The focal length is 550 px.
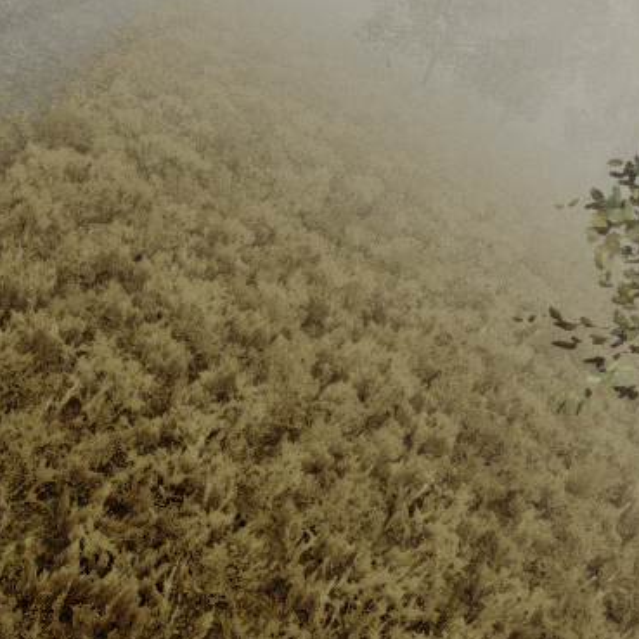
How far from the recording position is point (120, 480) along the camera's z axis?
487 centimetres

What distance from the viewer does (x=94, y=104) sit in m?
9.54

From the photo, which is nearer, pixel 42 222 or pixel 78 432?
pixel 78 432

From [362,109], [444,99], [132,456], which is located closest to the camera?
[132,456]

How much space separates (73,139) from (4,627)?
6.25 m

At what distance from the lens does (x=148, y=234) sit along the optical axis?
7.08m

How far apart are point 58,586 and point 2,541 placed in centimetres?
54

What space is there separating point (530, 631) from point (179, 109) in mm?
9542

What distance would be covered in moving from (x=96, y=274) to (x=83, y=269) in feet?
1.60

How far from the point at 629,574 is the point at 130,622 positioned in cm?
457

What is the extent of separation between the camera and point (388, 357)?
697 centimetres

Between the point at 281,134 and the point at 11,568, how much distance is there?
31.8 ft

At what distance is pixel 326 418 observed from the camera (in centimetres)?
579

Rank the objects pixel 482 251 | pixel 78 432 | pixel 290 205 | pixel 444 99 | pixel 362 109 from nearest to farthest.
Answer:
pixel 78 432 < pixel 290 205 < pixel 482 251 < pixel 362 109 < pixel 444 99

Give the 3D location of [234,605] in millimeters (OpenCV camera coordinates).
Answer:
(-495, 1792, 4046)

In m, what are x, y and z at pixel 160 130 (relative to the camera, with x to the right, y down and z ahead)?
(-2.58, -3.16, 9.31)

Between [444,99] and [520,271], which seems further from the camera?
[444,99]

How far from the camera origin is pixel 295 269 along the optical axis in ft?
26.8

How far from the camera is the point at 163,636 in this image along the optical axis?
4143mm

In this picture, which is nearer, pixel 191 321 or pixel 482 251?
pixel 191 321

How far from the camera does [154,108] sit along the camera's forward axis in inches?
420

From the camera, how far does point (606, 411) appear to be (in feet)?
29.7
